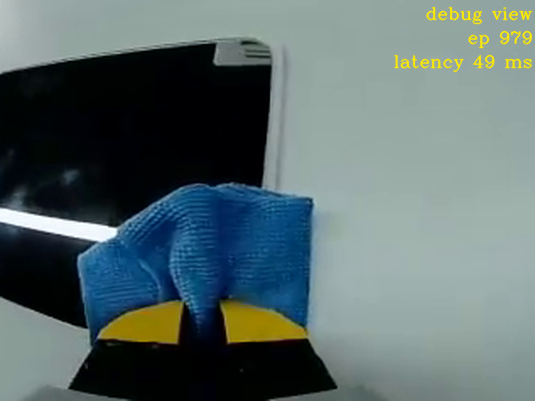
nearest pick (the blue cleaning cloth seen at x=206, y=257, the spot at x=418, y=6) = blue cleaning cloth seen at x=206, y=257
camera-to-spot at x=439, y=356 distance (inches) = 4.9
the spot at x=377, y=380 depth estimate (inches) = 5.0
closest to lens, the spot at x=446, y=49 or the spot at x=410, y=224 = spot at x=410, y=224
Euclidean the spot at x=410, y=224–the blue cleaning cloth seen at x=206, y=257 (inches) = 3.5
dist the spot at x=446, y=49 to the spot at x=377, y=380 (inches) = 6.6
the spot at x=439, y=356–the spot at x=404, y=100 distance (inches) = 4.7
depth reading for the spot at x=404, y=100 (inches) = 6.4
